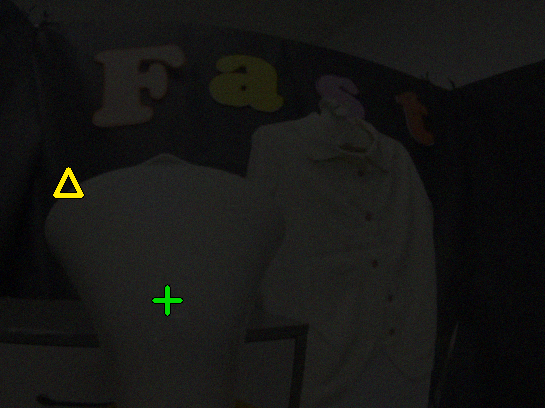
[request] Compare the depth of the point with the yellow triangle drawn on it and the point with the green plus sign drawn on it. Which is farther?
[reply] point with the yellow triangle drawn on it
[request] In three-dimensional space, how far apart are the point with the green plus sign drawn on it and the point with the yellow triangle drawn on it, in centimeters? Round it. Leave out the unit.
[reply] 80
